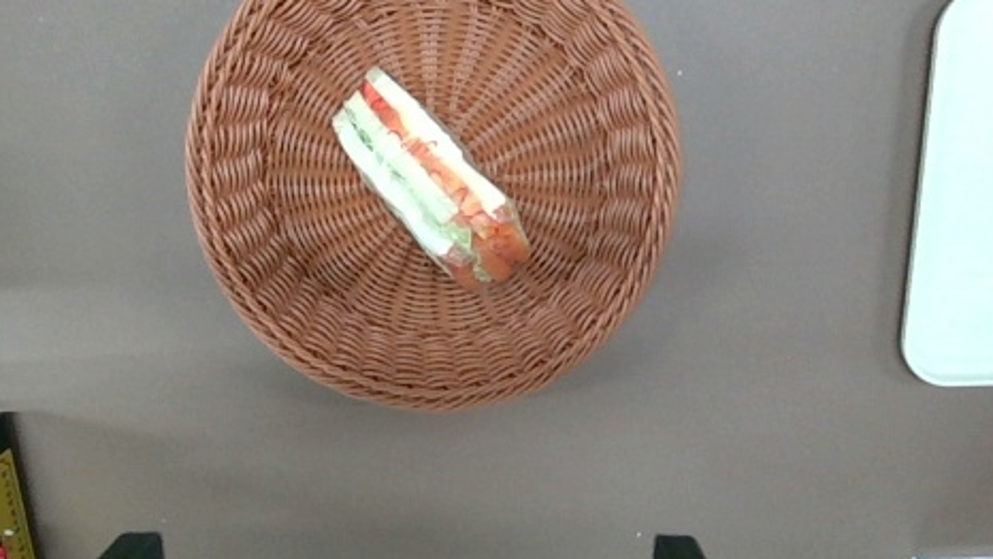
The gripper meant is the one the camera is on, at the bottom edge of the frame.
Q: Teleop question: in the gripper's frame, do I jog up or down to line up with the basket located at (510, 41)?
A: Up.
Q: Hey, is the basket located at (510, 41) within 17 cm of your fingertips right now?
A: No.
